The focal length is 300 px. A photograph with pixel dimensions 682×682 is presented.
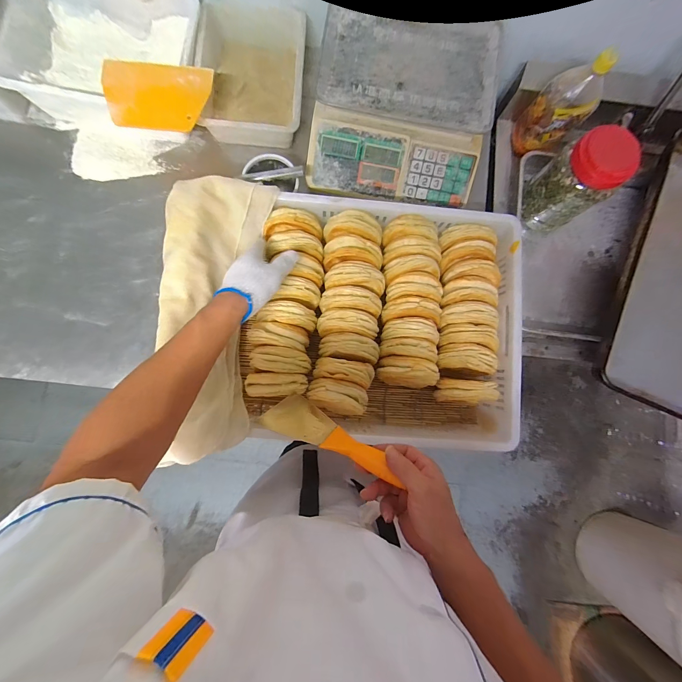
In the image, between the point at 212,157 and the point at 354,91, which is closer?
the point at 354,91

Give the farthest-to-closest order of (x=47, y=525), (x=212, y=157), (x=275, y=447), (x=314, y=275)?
(x=275, y=447) → (x=212, y=157) → (x=314, y=275) → (x=47, y=525)

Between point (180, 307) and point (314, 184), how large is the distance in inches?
14.31

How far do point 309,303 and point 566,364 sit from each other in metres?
1.432

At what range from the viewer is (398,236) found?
21.79 inches

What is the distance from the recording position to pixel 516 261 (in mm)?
537

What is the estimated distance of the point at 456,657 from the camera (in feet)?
0.718

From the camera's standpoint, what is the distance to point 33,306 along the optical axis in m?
0.602

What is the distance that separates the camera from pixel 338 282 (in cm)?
52.6

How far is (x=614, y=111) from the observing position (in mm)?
722

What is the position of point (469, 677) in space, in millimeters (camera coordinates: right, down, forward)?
(87, 230, 206)

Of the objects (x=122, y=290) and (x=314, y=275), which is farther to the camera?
(x=122, y=290)

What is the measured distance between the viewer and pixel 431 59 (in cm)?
59.4

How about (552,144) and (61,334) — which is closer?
(61,334)

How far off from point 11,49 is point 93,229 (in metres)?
0.374

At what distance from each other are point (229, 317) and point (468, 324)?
401 millimetres

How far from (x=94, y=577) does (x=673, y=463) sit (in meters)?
2.026

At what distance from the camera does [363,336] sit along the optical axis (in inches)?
20.53

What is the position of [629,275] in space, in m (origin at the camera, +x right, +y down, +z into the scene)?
(0.594, -0.136, 0.623)

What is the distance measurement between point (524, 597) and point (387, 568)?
168.6 centimetres

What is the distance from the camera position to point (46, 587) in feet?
0.612

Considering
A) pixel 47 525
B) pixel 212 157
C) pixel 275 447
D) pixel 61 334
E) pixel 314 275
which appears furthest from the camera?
pixel 275 447

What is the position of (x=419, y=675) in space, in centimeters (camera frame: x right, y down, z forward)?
(5.3, 22.9, 20.7)
